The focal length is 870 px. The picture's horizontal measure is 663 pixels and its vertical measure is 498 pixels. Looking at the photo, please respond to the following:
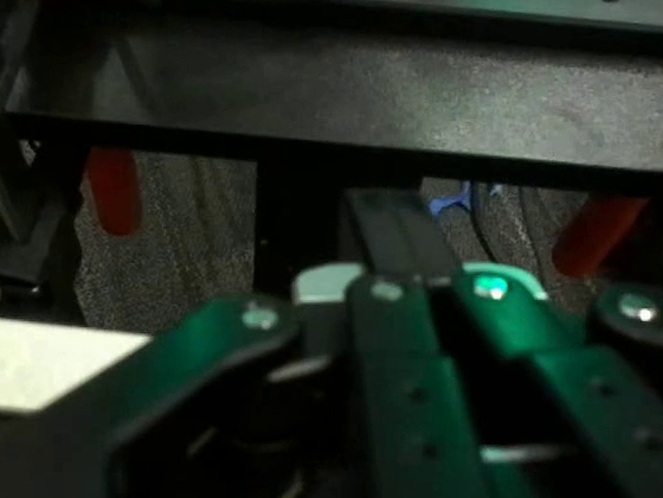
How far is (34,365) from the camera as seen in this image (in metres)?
0.192

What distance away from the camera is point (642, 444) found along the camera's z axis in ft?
0.287

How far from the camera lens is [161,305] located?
3.714 feet

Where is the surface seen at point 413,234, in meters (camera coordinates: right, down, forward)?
(0.014, -0.003, 0.148)

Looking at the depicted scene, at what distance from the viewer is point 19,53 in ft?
0.968

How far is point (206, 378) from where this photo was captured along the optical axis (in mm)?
103

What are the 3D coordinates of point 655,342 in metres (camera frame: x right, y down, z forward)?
(0.040, 0.012, 0.113)

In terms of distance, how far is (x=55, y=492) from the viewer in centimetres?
8.3

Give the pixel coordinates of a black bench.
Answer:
(333, 82)

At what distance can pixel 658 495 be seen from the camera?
80 millimetres

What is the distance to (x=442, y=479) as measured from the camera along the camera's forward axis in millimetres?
81
